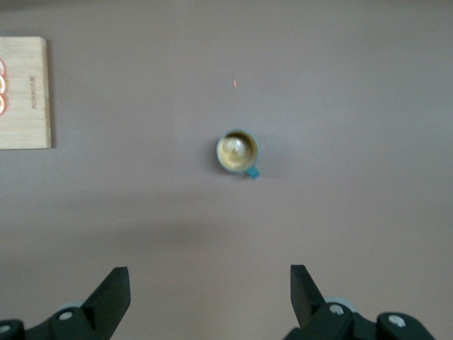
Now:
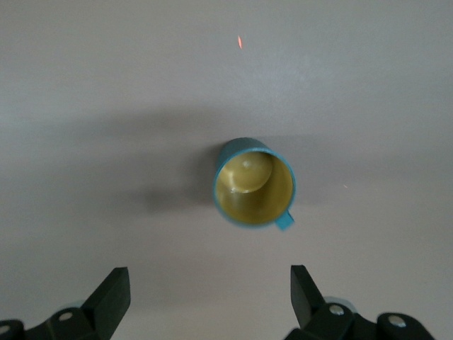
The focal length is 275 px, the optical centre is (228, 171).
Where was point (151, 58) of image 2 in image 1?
[188, 89]
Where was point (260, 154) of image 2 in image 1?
[244, 144]
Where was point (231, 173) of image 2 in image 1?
[227, 155]
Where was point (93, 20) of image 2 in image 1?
[160, 68]
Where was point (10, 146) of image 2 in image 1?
[103, 131]
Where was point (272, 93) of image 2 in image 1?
[252, 111]
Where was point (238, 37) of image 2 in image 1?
[234, 81]
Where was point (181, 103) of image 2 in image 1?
[201, 113]
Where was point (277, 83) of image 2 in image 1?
[254, 105]
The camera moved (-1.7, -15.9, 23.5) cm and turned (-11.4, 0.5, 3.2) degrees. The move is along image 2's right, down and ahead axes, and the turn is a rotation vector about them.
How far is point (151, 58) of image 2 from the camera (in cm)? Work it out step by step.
In image 1: (188, 89)
Lens distortion: small
Without the rotation = (188, 89) rotated by (11.4, -0.5, -3.2) degrees = (176, 27)
Parallax in y = 27 - 58 = -31 px
Pixels from centre = 27 - 171 = -144 px
Depth = (focal length * move down - pixels from centre * move ahead) / parallax = (275 * (-15.9) - (-144) * 23.5) / (-31) = (-4372.5 - (-3384)) / (-31) = -988.5 / (-31) = 31.9 cm
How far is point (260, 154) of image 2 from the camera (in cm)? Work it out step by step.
In image 1: (244, 144)
Lens distortion: small
Without the rotation = (244, 144) rotated by (11.4, -0.5, -3.2) degrees = (239, 86)
Parallax in y = 86 - 154 = -68 px
Pixels from centre = 86 - 171 = -85 px
Depth = (focal length * move down - pixels from centre * move ahead) / parallax = (275 * (-15.9) - (-85) * 23.5) / (-68) = (-4372.5 - (-1997.5)) / (-68) = -2375 / (-68) = 34.9 cm
